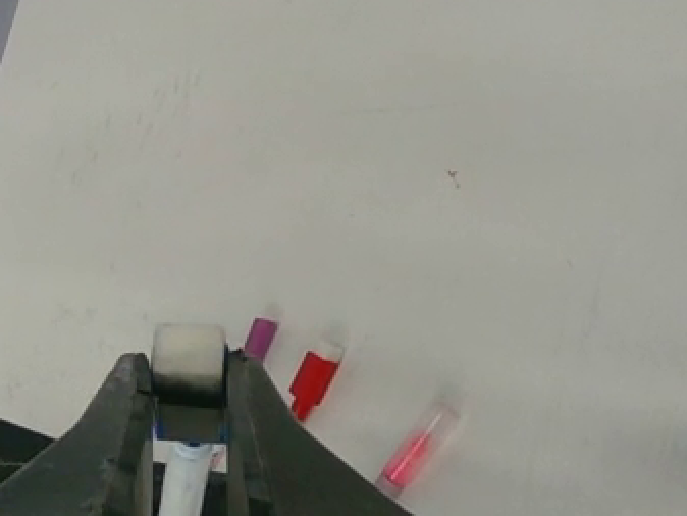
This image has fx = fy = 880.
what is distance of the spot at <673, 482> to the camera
Approx. 12.9 inches.
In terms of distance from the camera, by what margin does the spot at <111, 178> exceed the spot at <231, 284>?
Approx. 3.9 inches.
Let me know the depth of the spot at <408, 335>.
Approx. 16.2 inches.
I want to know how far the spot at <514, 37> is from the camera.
Approx. 16.6 inches.
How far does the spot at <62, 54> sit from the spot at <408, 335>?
Approx. 16.4 inches.
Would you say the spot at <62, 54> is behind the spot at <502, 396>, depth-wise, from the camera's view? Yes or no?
Yes.
